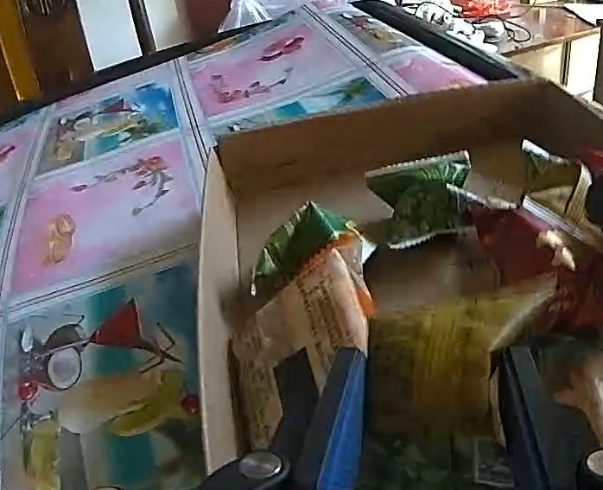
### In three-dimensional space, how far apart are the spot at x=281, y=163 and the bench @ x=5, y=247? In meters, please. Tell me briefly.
distance from the spot at x=281, y=163 to the bench @ x=5, y=247 is roughly 0.201 m

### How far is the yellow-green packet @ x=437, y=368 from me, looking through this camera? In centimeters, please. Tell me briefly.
Relative to the camera, the yellow-green packet @ x=437, y=368 sits at a depth of 10.2 cm.

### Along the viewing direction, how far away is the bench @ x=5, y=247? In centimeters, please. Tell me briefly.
The depth of the bench @ x=5, y=247 is 32.4 cm.

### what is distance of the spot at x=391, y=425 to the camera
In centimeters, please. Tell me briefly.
The z-distance from the camera to the spot at x=391, y=425 is 10.5 cm.

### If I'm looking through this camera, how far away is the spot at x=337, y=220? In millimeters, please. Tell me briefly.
The spot at x=337, y=220 has a depth from the camera of 223 mm.

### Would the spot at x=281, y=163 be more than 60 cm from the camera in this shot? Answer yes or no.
no

